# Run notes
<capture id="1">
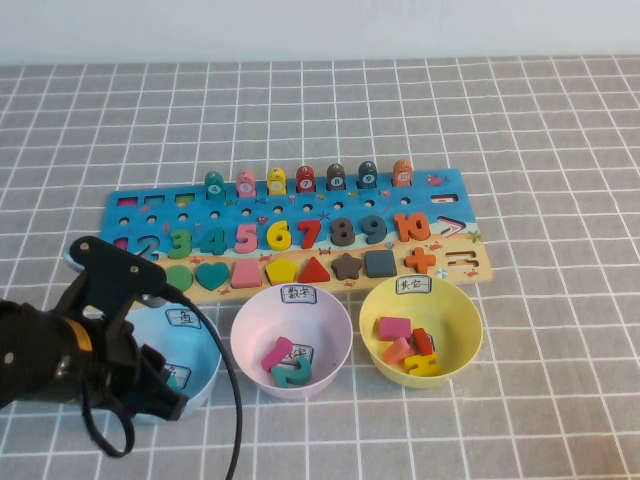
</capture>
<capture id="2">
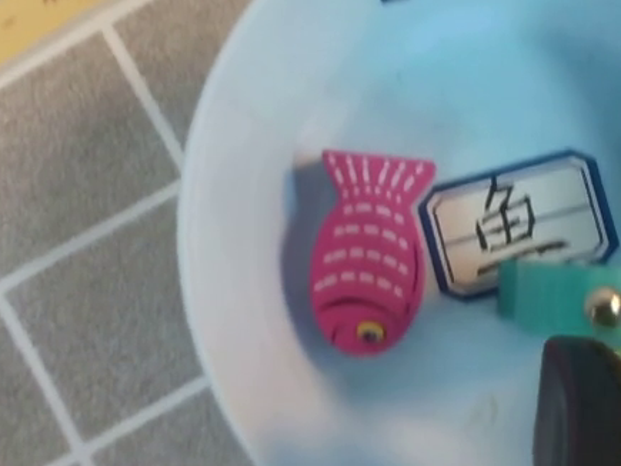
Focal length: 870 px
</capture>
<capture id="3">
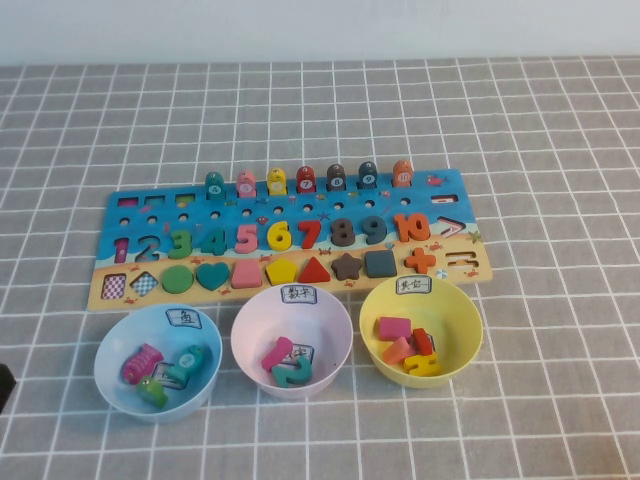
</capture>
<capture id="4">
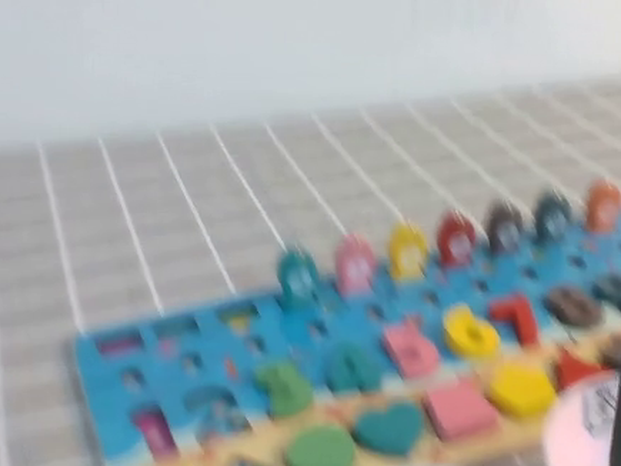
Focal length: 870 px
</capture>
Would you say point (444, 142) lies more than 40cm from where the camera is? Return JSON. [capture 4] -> {"estimate": true}
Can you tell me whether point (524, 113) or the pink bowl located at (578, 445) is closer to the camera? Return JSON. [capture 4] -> {"estimate": "pink bowl located at (578, 445)"}
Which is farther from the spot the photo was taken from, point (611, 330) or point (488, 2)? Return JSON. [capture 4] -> {"estimate": "point (488, 2)"}
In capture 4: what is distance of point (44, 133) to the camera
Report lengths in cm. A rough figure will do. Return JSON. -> {"estimate_cm": 75}
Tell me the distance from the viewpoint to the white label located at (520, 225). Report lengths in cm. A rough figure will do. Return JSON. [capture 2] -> {"estimate_cm": 18}
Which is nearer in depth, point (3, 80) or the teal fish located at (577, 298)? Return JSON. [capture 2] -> {"estimate": "teal fish located at (577, 298)"}
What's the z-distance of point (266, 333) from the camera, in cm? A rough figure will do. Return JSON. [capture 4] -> {"estimate_cm": 51}
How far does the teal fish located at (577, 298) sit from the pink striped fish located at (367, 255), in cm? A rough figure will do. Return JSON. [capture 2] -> {"estimate_cm": 4}
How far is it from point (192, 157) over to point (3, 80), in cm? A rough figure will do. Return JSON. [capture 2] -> {"estimate_cm": 7}
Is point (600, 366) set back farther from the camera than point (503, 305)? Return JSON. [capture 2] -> {"estimate": false}
